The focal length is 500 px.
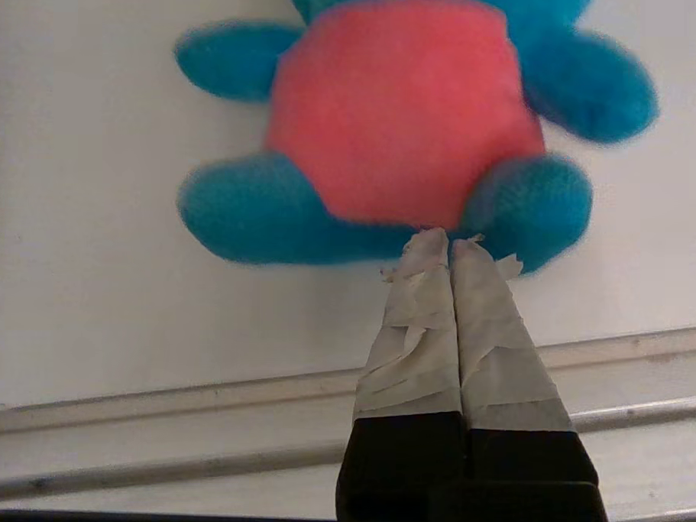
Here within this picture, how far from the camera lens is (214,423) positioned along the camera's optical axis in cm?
20.4

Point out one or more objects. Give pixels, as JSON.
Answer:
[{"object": "small teal plush toy", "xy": [404, 118]}]

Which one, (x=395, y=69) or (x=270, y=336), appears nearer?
(x=395, y=69)

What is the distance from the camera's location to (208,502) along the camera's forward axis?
19.3cm

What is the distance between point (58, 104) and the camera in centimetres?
22.7

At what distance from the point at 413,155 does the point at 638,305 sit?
114 millimetres

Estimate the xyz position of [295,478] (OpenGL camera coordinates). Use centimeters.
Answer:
(-2.0, -8.5, -19.4)

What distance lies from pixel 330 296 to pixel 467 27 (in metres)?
0.109

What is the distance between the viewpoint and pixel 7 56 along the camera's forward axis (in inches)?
8.90

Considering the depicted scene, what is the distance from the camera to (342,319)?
0.652 ft

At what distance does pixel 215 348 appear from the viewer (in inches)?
8.14

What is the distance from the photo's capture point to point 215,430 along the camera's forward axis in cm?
20.3

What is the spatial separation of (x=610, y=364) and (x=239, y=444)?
0.152m

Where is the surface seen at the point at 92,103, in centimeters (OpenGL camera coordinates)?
(-11.1, 6.9, -22.8)

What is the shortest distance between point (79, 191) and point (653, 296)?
0.243m

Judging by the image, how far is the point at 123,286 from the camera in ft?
0.702

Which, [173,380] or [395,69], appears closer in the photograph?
[395,69]
